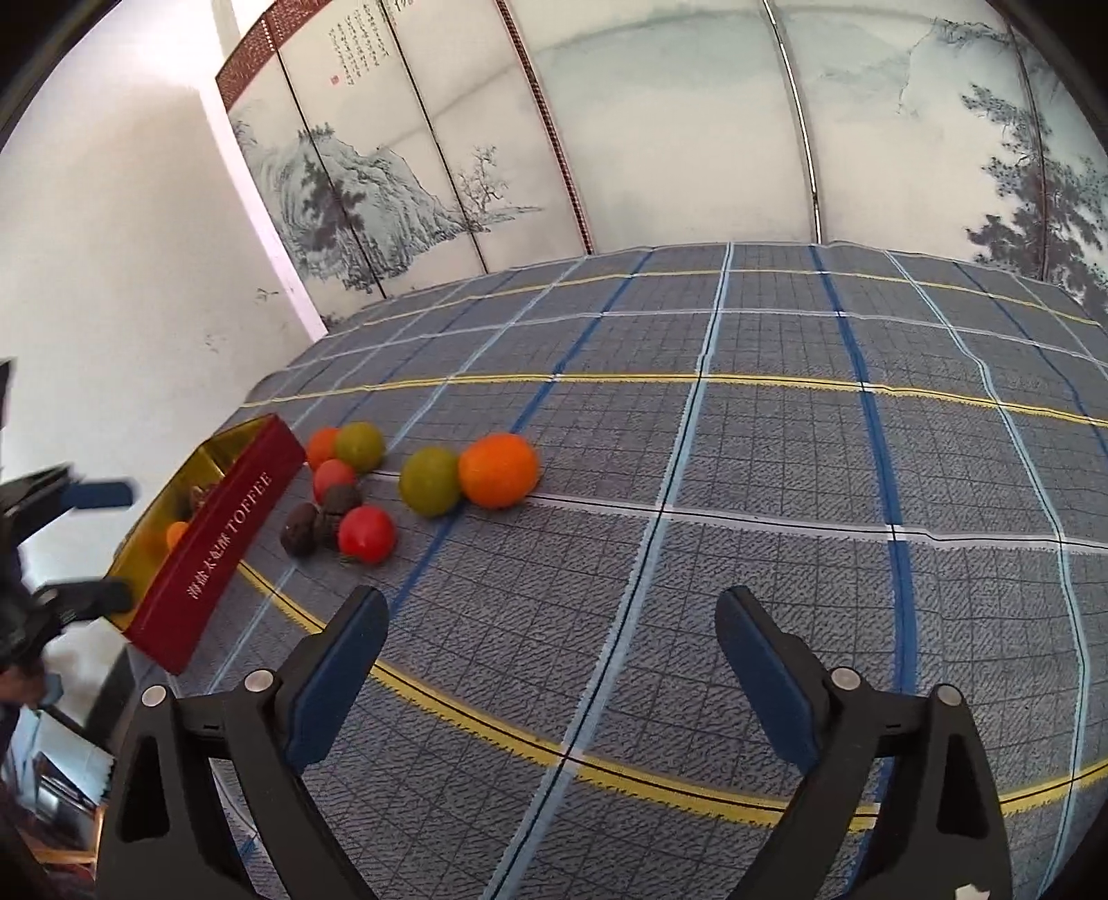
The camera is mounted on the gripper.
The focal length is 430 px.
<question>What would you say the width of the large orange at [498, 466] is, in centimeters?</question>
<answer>4.0 cm</answer>
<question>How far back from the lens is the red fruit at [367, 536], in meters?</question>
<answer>0.199 m</answer>
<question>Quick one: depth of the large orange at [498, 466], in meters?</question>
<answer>0.196 m</answer>
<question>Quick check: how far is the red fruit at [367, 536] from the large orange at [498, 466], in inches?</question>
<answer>3.0 in</answer>
